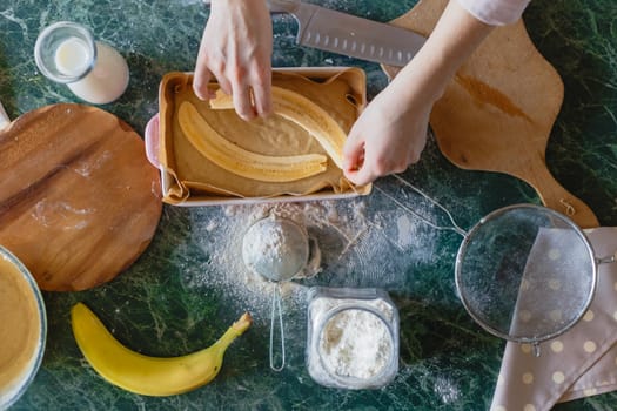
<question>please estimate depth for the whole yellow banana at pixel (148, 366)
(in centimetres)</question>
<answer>102.0</answer>
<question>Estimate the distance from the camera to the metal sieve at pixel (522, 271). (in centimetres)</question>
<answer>103.6</answer>
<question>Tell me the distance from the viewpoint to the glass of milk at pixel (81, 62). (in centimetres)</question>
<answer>100.2</answer>
